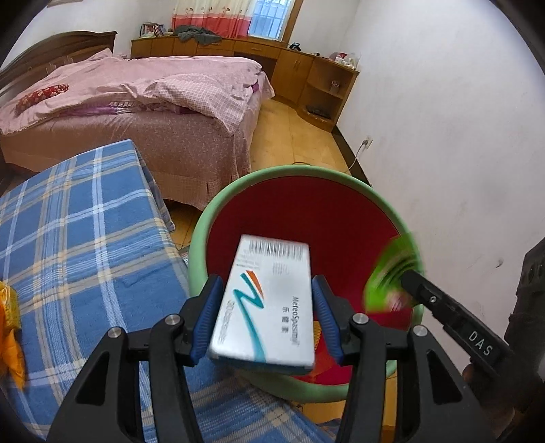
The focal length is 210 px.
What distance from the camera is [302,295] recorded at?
4.12 inches

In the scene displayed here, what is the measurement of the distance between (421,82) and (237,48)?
7.684 feet

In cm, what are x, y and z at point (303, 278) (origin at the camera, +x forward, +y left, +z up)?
(11.4, -1.9, -3.0)

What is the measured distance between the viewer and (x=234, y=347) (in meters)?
0.07

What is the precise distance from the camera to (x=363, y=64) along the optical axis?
146.1 centimetres

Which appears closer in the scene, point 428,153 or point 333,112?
point 428,153

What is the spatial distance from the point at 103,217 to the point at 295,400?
0.23m

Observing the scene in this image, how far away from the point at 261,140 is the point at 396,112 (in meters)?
1.04

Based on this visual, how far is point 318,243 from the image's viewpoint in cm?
31.3

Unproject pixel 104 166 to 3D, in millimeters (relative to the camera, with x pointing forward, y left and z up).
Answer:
(209, 223, 80)

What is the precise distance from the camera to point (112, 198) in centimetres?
18.1

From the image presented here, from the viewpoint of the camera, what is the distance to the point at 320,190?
0.26m

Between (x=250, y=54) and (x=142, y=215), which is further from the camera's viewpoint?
(x=250, y=54)

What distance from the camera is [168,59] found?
1.24 meters

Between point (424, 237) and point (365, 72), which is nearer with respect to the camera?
point (424, 237)

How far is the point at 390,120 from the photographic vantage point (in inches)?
43.88

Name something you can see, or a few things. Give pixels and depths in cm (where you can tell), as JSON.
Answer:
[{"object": "white medicine box", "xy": [269, 300], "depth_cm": 10.0}, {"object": "green wrapper", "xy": [388, 276]}, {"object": "pink bed", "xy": [153, 92], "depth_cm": 50.9}, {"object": "blue plaid cover", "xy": [85, 239]}, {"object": "orange packet", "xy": [10, 307]}, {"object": "green bin", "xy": [197, 245], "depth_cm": 14.3}]

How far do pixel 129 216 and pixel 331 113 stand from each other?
2541 millimetres
